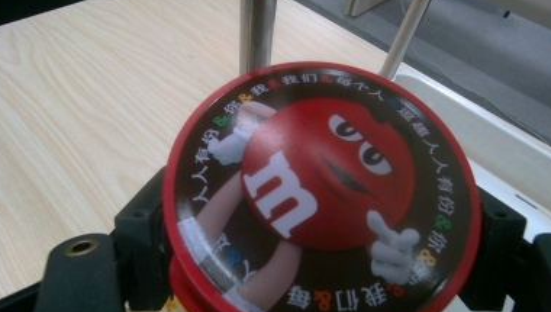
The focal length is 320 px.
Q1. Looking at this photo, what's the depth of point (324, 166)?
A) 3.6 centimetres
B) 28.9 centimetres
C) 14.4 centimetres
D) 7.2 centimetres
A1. D) 7.2 centimetres

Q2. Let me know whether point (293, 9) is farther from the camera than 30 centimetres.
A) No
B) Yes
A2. B) Yes

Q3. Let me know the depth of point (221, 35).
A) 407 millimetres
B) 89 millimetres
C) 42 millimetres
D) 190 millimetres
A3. A) 407 millimetres

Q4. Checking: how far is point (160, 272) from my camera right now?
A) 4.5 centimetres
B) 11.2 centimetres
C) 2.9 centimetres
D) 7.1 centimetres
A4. D) 7.1 centimetres

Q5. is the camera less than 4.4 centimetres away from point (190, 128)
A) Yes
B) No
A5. B) No

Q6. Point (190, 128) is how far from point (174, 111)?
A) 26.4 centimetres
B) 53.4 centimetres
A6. A) 26.4 centimetres

